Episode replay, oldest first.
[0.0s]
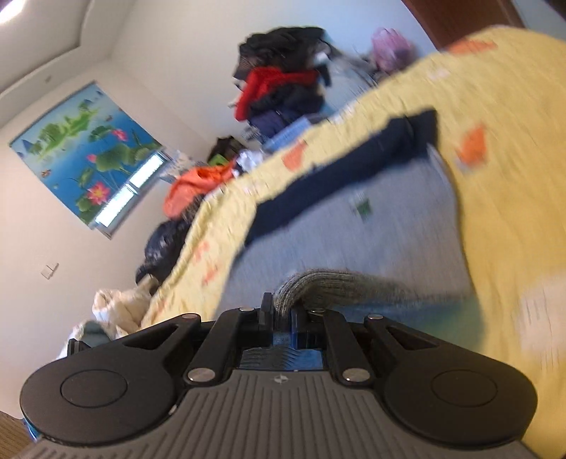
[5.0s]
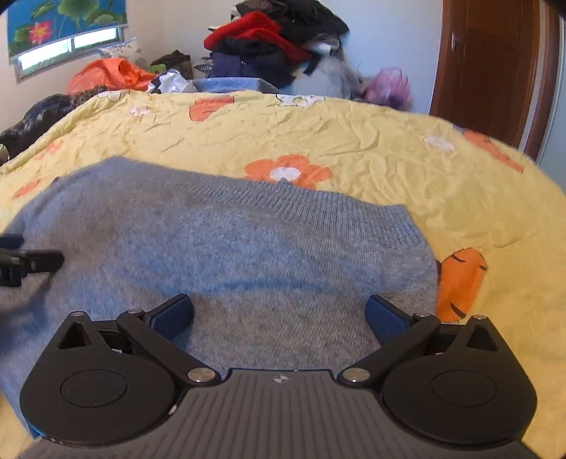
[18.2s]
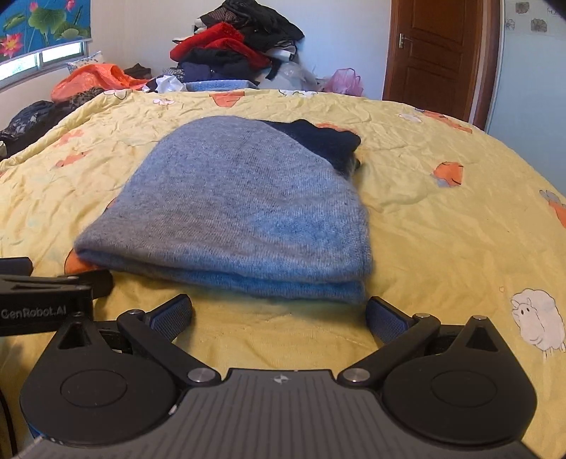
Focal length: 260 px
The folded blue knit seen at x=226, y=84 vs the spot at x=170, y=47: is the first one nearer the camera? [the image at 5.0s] Yes.
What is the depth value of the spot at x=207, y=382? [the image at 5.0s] 0.2 feet.
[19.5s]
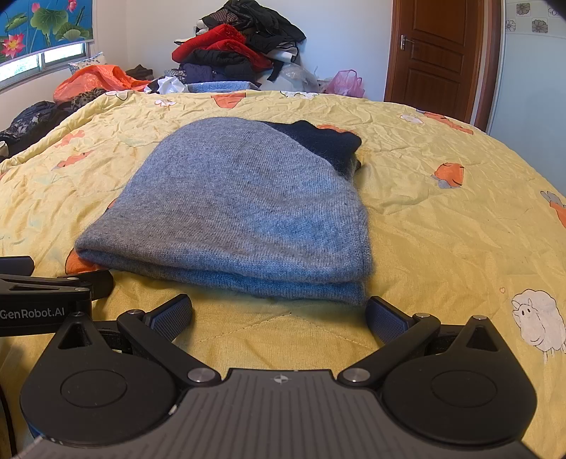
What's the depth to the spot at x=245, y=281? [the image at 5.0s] 0.5 feet.
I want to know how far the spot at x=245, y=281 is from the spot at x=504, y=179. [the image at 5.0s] 1.3 feet.
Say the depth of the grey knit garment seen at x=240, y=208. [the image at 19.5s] 0.6 feet.
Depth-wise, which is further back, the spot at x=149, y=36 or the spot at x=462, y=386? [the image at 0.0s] The spot at x=149, y=36.
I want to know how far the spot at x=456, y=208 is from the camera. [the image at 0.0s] 0.7 feet.
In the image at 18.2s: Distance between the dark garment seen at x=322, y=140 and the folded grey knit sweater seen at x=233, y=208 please 0.4 feet.
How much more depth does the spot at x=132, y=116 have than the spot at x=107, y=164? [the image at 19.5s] 0.6 feet.
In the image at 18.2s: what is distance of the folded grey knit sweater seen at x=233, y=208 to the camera 0.6 feet.
